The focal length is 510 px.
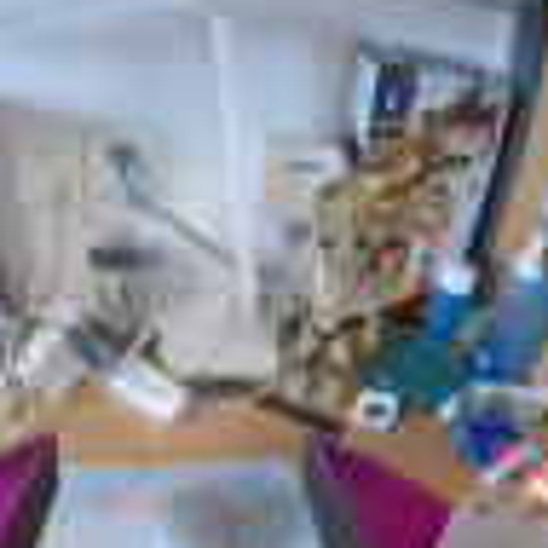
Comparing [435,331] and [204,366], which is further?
[435,331]

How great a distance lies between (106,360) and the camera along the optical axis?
1.573 ft

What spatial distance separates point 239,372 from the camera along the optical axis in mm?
576

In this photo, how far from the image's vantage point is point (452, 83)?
49.9 centimetres

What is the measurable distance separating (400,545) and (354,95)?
50.5cm

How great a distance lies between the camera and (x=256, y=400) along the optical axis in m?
0.565

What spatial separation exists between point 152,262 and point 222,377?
153 millimetres

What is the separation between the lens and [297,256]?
25.65 inches

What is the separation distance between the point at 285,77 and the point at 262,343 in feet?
1.015

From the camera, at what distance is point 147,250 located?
0.558 metres

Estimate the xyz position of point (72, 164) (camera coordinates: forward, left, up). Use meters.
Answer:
(0.517, 0.220, 0.121)

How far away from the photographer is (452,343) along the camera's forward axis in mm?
668

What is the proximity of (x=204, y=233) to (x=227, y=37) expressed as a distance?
26.5 centimetres

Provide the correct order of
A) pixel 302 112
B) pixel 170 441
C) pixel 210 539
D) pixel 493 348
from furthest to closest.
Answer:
pixel 493 348, pixel 302 112, pixel 170 441, pixel 210 539

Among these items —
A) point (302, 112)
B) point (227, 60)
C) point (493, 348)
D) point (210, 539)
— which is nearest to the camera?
point (210, 539)

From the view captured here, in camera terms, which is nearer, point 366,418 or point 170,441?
point 170,441

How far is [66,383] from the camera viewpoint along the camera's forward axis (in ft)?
1.689

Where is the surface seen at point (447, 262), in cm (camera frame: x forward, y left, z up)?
(60.8, -21.9, 1.2)

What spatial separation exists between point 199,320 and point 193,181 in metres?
0.173

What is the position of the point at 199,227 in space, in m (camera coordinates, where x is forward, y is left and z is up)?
(0.608, 0.090, 0.056)

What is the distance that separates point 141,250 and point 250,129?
0.185 meters

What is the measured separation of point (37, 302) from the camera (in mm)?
612

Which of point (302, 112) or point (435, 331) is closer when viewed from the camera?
point (302, 112)
